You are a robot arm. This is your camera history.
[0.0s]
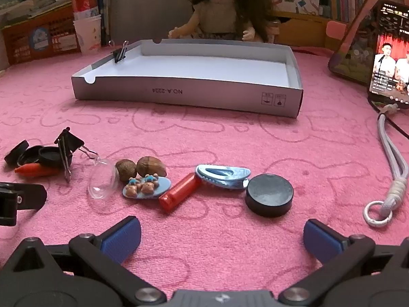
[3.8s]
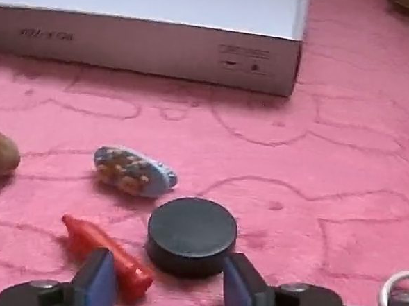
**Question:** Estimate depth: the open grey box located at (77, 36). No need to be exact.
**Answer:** The depth is 305 millimeters.

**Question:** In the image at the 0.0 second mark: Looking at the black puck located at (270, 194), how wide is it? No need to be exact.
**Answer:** Around 32 millimeters, I'd say.

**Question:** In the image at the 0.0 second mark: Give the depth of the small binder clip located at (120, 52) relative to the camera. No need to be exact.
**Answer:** About 400 millimeters from the camera.

